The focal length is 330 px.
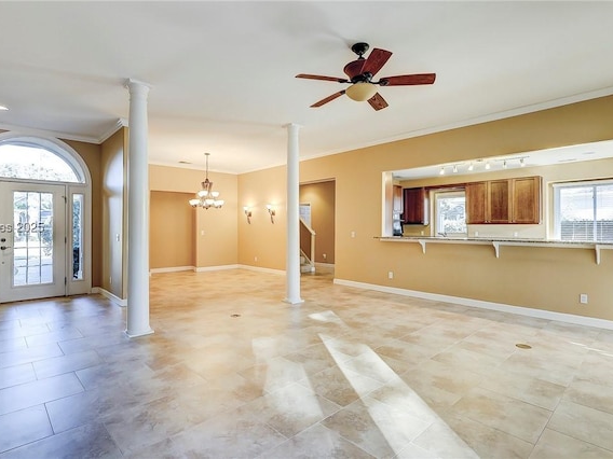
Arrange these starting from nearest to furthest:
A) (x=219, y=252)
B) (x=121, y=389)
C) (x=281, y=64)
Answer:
(x=121, y=389) < (x=281, y=64) < (x=219, y=252)

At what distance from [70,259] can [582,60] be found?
8722mm

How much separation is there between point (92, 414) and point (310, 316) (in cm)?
323

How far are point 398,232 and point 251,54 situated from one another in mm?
5170

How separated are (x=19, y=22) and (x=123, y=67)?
3.21 ft

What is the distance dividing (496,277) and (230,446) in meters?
5.06

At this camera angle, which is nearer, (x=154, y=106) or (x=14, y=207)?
(x=154, y=106)

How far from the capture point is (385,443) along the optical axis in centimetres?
219

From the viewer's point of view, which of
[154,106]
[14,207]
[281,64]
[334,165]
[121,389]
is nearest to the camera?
[121,389]

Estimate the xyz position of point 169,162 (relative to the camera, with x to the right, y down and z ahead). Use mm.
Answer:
(-3884, -1922, 9503)

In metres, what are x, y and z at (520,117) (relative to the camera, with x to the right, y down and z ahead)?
(3.33, -1.74, 5.21)

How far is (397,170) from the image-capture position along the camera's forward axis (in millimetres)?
6877

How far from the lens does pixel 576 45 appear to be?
3401 mm

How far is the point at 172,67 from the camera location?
3.89m

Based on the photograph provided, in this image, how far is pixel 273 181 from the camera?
32.4ft

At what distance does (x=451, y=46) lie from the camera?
3426mm

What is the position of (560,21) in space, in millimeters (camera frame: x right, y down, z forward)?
(2274, -1868, 2997)

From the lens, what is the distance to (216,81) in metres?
4.25

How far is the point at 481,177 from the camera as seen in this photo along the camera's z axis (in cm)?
805

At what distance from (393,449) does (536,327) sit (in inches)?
145

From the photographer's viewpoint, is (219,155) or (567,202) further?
(219,155)

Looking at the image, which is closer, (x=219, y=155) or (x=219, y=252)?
(x=219, y=155)

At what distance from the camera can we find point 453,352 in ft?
12.3
